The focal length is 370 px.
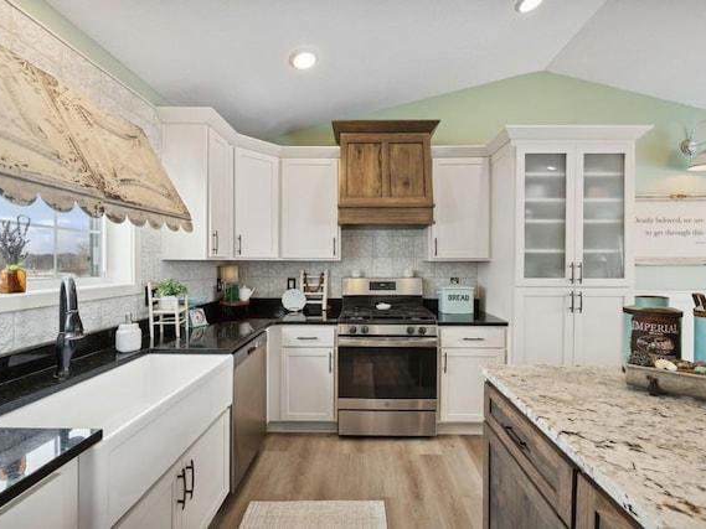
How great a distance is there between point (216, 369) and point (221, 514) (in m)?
0.89

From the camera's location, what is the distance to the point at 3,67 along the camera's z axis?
1.20 m

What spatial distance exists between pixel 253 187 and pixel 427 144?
1454 mm

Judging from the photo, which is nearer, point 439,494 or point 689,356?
point 439,494

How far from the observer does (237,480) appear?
212 cm

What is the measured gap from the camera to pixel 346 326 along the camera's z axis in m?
2.88

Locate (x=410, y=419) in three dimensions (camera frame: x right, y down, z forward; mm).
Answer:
(442, 1195, 2843)

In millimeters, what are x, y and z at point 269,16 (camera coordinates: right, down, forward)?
(-457, -1370, 2048)

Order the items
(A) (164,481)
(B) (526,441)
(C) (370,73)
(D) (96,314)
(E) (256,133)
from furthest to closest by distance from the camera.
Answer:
(E) (256,133), (C) (370,73), (D) (96,314), (A) (164,481), (B) (526,441)

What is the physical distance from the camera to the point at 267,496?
219cm

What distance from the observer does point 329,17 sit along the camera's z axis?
213 centimetres

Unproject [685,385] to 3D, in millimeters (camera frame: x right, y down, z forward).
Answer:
(921, 336, 1009)

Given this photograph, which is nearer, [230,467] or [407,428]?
[230,467]

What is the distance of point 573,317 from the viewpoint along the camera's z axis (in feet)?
8.99

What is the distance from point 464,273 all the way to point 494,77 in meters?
1.84

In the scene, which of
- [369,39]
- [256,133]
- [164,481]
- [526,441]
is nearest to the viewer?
[526,441]

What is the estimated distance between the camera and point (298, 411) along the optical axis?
2925 millimetres

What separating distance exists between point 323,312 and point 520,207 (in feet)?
6.01

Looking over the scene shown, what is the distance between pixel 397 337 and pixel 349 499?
1123 millimetres

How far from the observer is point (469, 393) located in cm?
288

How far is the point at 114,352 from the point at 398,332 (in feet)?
6.00

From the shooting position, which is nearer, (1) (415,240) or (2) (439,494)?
(2) (439,494)

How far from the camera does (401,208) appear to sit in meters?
2.91
